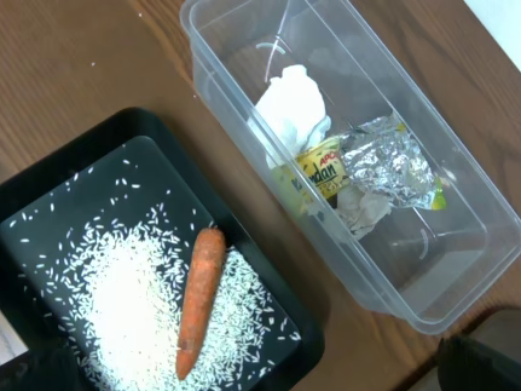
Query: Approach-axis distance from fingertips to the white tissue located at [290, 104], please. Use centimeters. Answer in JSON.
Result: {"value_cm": 31.6}
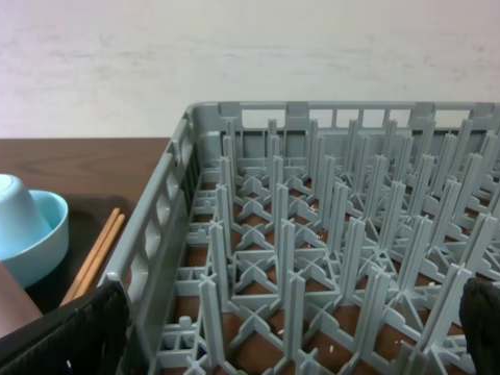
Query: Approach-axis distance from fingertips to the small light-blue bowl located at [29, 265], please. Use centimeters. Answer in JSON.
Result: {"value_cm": 15.8}
